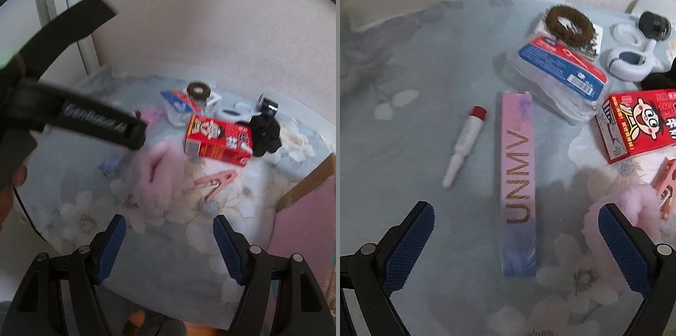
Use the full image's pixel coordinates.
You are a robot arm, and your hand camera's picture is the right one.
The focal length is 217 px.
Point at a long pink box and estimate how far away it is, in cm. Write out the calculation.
Location: (518, 183)
Opposite edges: (498, 185), (534, 184)
Size in the image = √((534 − 498)² + (185 − 184)²) = 36 px
Actual size ≈ 2.3 cm
Distance = focal length × actual size ÷ size in the image = 217 × 2.3 ÷ 36 = 13.9 cm
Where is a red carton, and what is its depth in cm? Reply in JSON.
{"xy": [647, 124], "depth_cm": 14.3}
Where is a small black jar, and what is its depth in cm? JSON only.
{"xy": [654, 25], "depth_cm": 18.8}
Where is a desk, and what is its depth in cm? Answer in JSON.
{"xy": [383, 154], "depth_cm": 13.9}
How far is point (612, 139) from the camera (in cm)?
14.9
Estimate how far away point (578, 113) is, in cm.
15.4
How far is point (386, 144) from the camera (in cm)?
14.2
